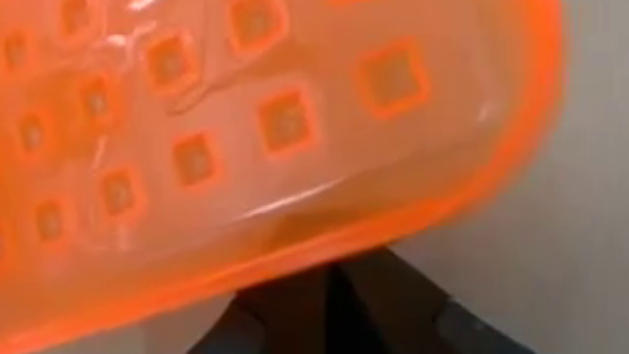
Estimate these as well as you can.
Can you tell how far the orange lid seen at [127, 60] is from the camera? I need it in centimeters. A rough figure will do. -> Estimated at 12 cm.
Tell me the distance between the camera and the point at [188, 198]. I need it in centimeters. A rough figure will do. -> 11 cm or so.
depth of the point at [269, 60]
I need it in centimeters. A rough figure will do. -> 11 cm, roughly.
Give me the range from the camera to the point at [39, 178]. I need it in centimeters. A rough figure will do. -> Estimated at 12 cm.
depth from camera for the point at [196, 149]
I need it in centimeters. A rough figure will do. -> The depth is 11 cm.
How much distance separates the camera from the point at [239, 234]? I need it in centimeters. A rough figure will do. -> 11 cm.
Taking 6.5 cm as the threshold, is the point at [489, 269] beyond it from the camera? Yes or no? -> yes
